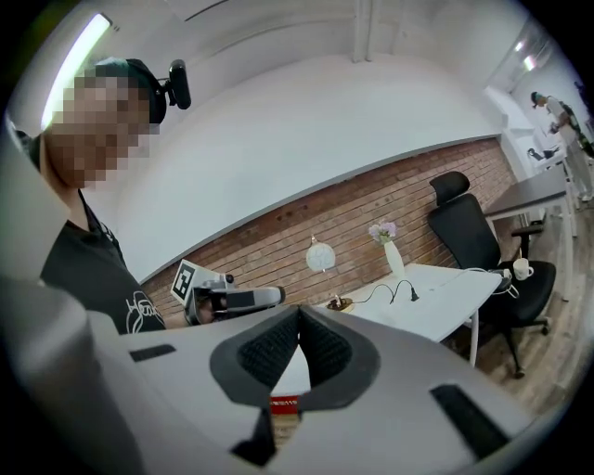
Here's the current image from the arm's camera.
depth from camera for the point at column 304, row 294
(Unit: meters) Answer: About 0.882 meters.
Is the point at column 407, row 301 further back in the scene than the point at column 176, row 189? Answer yes or no. Answer: No.
What's the range from the camera to the point at column 410, row 224? (Unit: meters) Answer: About 0.812 meters.
